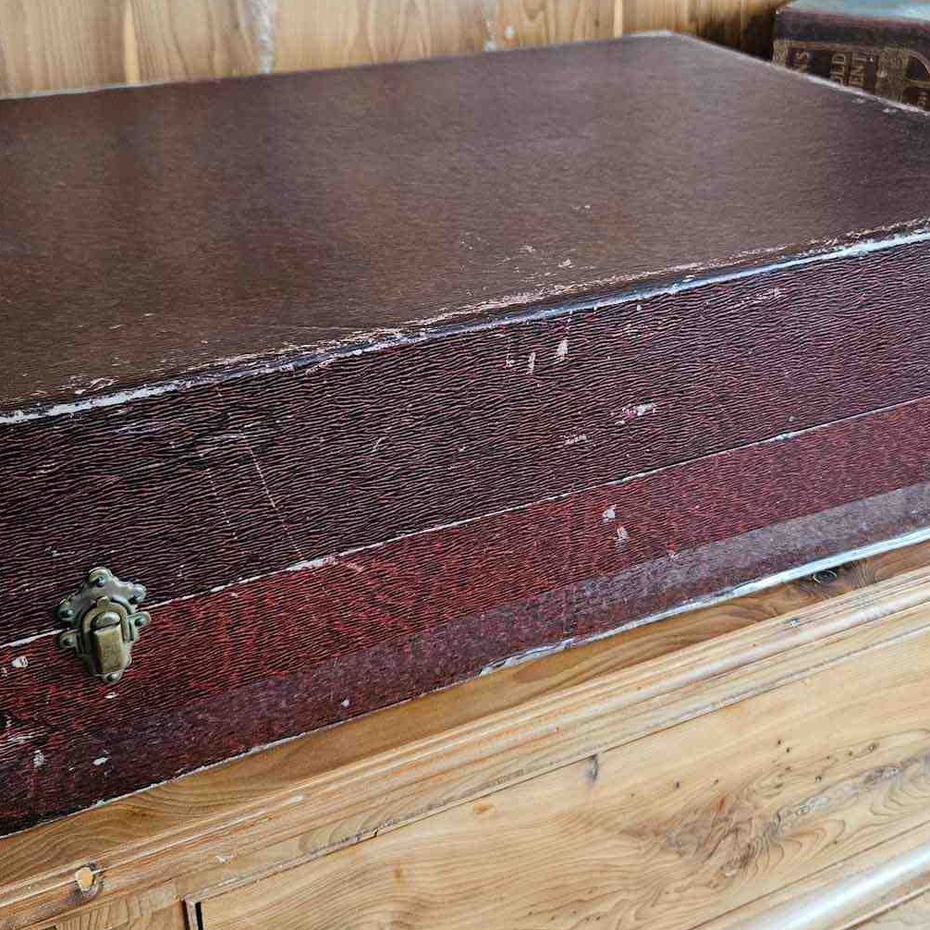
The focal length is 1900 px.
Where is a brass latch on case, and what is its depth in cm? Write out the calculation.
Position in the image: (103, 623)
Edges: (103, 679), (105, 568)
Span in the image = sqrt((105 - 103)^2 + (679 - 568)^2) = 111 px
Physical span ≈ 3.8 cm
Distance = focal length * physical span / span in the image = 1900 * 3.8 / 111 = 65.0 cm
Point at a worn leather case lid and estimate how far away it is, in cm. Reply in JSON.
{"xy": [348, 210], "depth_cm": 75.9}
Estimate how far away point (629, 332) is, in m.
0.691
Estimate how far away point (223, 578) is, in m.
0.656
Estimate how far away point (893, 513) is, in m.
0.795
